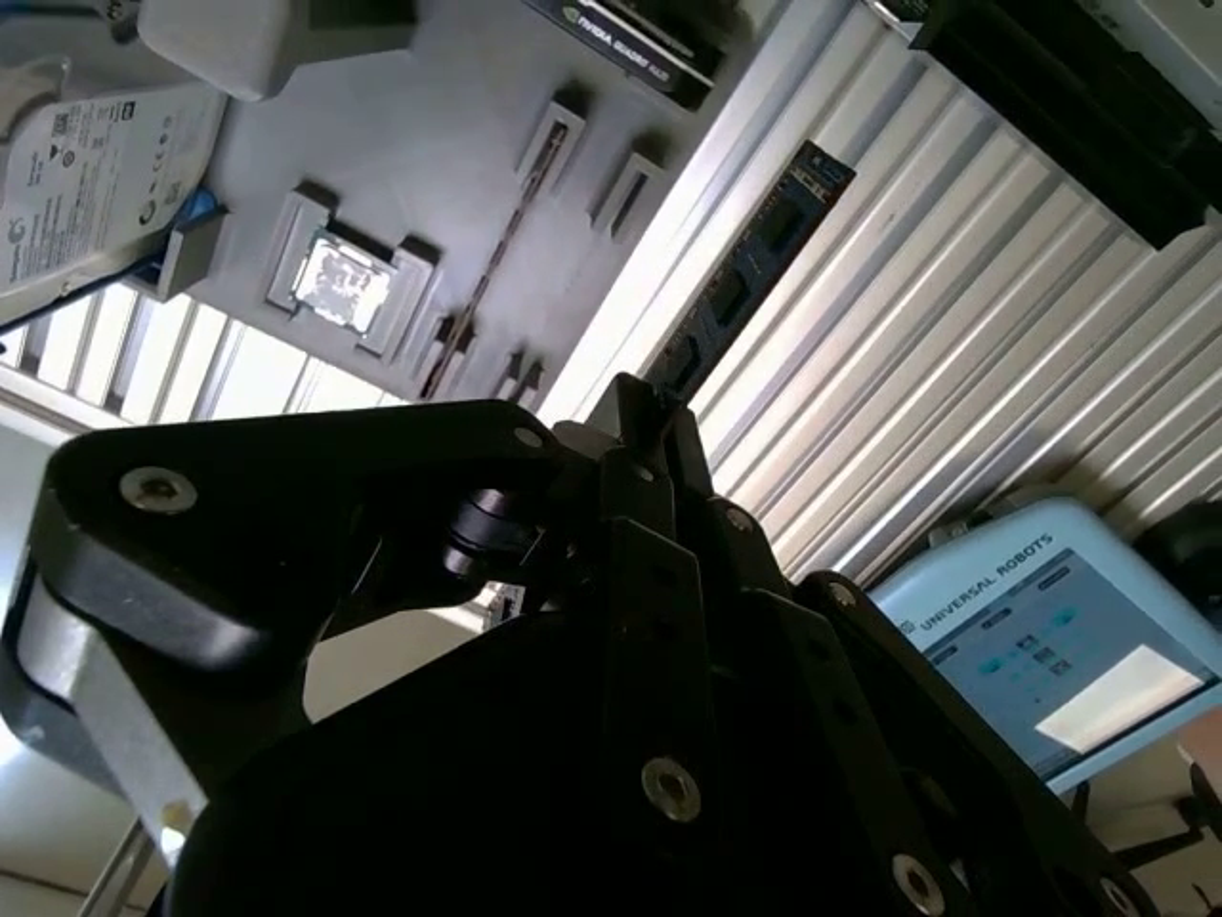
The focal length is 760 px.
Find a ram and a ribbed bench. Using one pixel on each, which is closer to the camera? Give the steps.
Ram: pixel (755, 268), depth: about 14.1 cm
Ribbed bench: pixel (993, 325), depth: about 35.2 cm
Compare the depths: 14.1 < 35.2
Answer: ram
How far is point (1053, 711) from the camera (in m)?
0.446
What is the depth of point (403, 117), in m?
0.301
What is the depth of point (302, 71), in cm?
29.1
